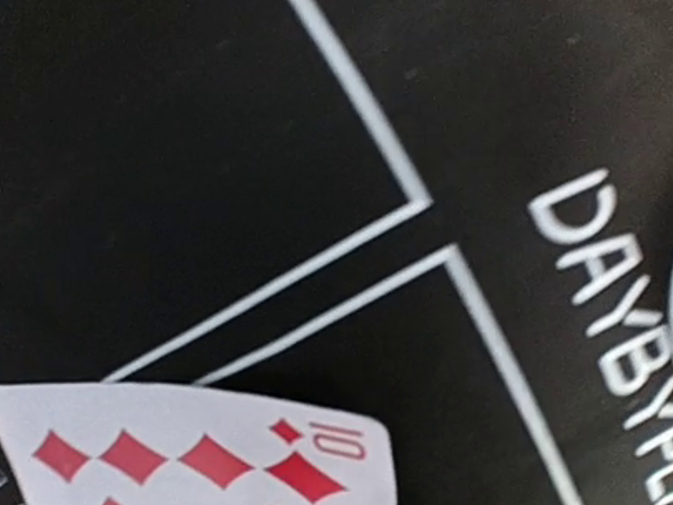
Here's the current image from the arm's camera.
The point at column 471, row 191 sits 73 mm from the camera.
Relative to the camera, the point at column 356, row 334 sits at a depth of 80 mm.
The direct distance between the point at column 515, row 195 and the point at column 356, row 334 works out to 30 mm.
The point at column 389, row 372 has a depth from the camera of 80 mm.
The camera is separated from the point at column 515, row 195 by 72 mm.
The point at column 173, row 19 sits 73 mm from the camera.
